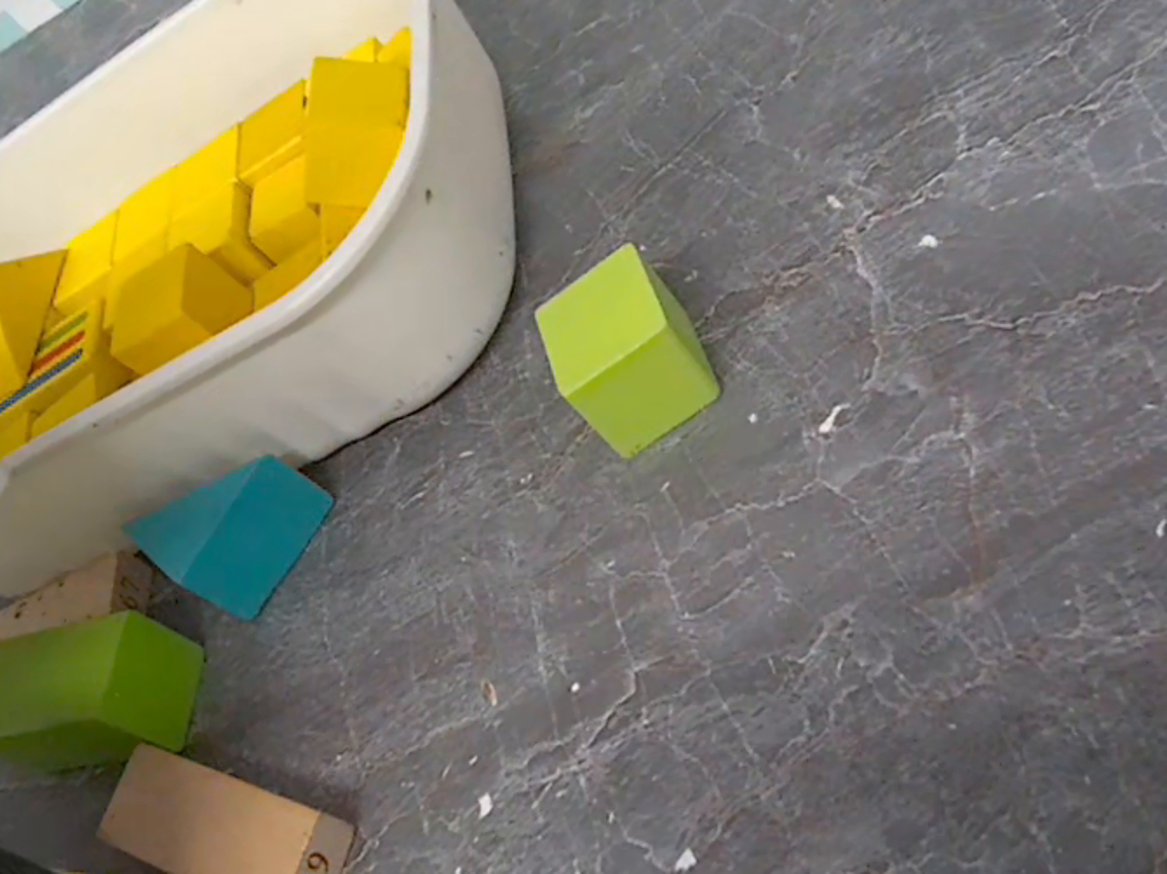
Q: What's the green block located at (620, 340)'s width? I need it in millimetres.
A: 33 millimetres.
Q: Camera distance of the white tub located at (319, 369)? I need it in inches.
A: 12 inches.
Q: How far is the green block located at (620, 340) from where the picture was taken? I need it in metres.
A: 0.27 metres.
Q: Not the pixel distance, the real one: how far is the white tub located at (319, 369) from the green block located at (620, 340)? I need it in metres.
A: 0.09 metres.
